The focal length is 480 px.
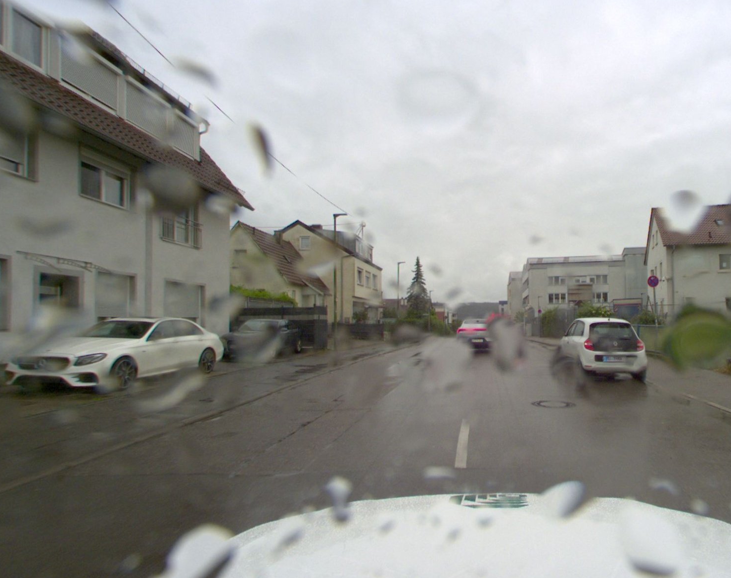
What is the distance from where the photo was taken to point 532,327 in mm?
55596

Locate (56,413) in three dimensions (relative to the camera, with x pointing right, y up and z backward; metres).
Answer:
(-4.56, -1.93, -8.71)

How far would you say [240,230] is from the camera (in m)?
33.7

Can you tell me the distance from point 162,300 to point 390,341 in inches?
788

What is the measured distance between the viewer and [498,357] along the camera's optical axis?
56.8 feet

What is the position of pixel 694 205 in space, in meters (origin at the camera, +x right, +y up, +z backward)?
(28.10, 7.26, -36.09)

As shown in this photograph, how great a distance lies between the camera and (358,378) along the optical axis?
12362 mm

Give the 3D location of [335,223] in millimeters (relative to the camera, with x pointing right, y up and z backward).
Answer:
(-1072, 2862, -22757)

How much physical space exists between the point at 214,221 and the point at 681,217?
34.7m

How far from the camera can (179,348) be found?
41.4 feet

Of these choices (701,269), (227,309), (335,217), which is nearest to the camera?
(227,309)

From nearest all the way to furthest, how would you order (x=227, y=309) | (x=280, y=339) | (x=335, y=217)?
1. (x=280, y=339)
2. (x=227, y=309)
3. (x=335, y=217)

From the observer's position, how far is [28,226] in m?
13.0

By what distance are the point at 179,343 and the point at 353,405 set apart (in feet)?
18.9

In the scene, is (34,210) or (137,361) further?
(34,210)

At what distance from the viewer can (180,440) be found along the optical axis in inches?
270

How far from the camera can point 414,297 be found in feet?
220

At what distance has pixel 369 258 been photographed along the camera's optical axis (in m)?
46.9

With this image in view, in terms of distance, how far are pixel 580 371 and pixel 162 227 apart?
14.0m

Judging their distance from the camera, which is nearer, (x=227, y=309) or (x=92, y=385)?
(x=92, y=385)

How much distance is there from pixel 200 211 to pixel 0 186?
738 cm

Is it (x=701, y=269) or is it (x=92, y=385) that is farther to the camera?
(x=701, y=269)

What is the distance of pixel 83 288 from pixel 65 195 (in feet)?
7.47
